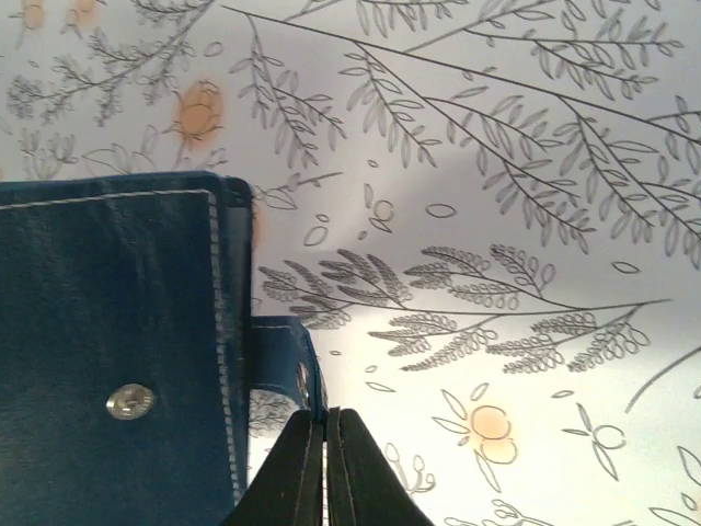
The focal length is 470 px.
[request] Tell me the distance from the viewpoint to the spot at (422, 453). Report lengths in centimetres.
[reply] It's about 14.4 centimetres away.
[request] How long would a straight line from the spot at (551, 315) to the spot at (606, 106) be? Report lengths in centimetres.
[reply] It comes to 5.3 centimetres.
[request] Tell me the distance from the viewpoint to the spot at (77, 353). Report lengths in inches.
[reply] It's about 3.7 inches away.
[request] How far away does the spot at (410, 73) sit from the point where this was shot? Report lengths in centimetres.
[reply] Close to 13.1 centimetres.
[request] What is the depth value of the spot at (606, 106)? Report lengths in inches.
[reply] About 4.6 inches from the camera.
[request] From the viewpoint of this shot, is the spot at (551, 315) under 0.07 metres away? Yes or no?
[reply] no
